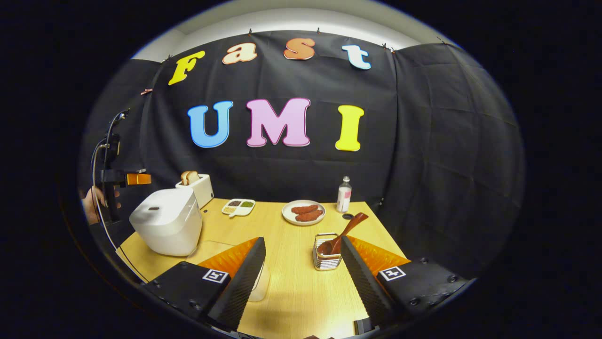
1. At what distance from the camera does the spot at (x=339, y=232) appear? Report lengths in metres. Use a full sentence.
The z-distance from the camera to the spot at (x=339, y=232) is 0.558 metres.
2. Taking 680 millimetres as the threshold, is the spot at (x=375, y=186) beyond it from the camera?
Yes
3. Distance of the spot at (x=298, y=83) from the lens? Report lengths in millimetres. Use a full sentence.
The depth of the spot at (x=298, y=83) is 750 millimetres.
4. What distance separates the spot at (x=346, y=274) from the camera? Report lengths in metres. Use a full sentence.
Relative to the camera, the spot at (x=346, y=274) sits at a depth of 0.331 metres.
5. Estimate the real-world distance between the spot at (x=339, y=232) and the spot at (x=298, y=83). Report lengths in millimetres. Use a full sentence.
Taking depth into account, the spot at (x=339, y=232) and the spot at (x=298, y=83) are 918 millimetres apart.
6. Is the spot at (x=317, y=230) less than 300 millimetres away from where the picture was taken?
No
